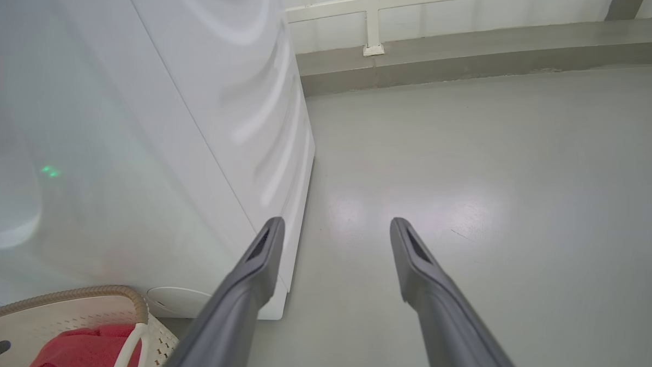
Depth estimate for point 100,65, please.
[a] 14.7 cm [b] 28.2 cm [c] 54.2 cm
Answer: a
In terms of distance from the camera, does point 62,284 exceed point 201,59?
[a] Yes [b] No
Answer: a
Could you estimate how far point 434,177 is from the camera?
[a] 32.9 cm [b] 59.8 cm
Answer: b
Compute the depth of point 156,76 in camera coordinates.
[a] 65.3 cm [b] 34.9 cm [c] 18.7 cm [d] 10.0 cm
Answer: c
